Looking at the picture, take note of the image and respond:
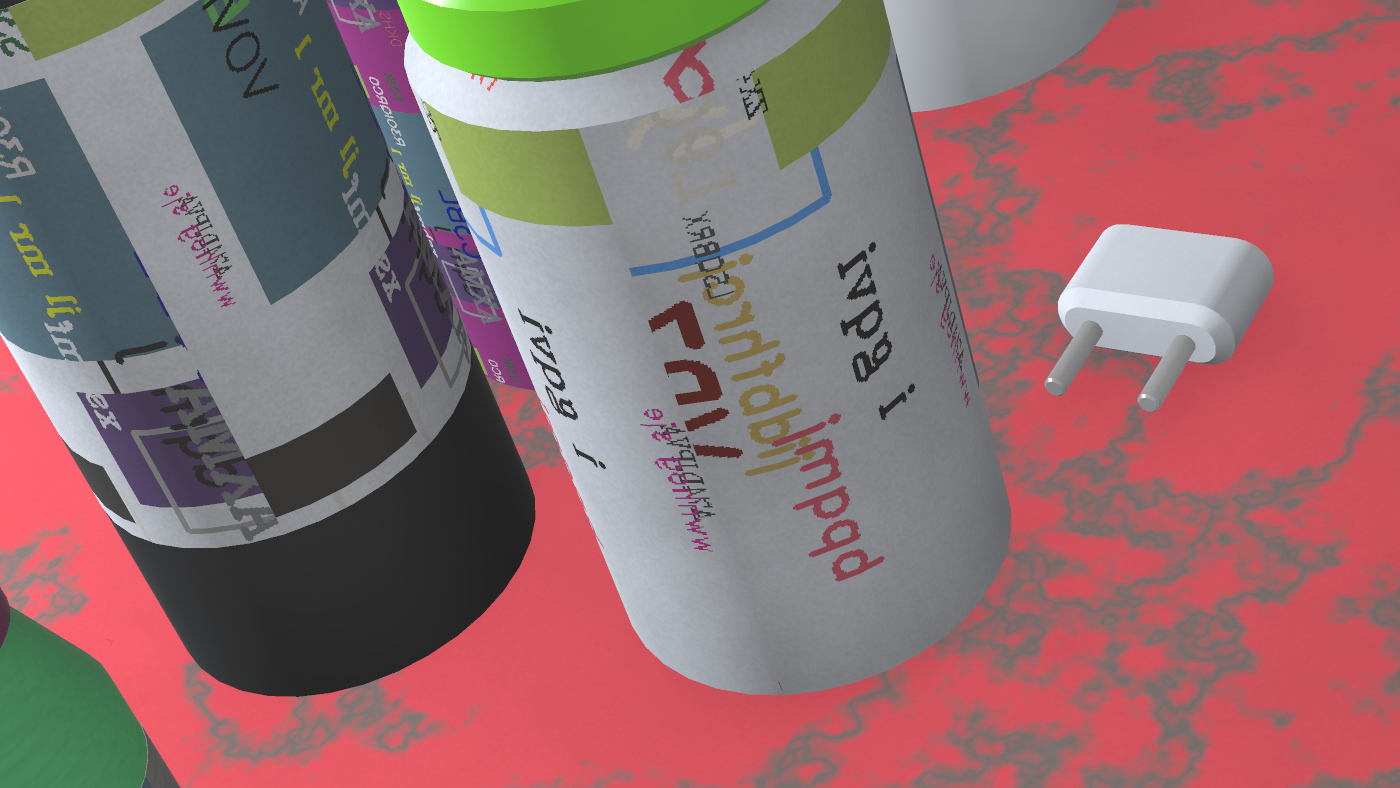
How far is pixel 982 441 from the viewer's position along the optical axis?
0.390 meters

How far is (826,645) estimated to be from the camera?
1.259 feet

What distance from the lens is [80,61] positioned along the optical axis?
347 millimetres

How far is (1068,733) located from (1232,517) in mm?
55

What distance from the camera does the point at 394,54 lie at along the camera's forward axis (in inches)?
16.79

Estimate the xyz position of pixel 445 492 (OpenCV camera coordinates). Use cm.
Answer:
(-4.7, 1.8, 42.2)

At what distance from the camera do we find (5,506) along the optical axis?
1.663 feet

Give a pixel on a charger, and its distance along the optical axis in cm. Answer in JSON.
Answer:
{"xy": [1161, 302], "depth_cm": 43.1}

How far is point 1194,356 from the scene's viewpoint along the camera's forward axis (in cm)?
43.3

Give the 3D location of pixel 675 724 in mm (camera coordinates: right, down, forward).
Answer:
(-4, 58, 402)

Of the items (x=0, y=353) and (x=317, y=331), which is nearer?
(x=317, y=331)

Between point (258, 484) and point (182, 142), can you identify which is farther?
point (258, 484)

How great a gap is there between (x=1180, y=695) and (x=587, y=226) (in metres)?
0.129

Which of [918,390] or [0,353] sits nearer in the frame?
[918,390]

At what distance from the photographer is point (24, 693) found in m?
0.312

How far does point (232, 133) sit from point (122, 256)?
27 millimetres

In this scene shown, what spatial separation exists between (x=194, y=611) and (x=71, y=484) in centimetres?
9.4

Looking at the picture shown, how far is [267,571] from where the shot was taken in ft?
1.352
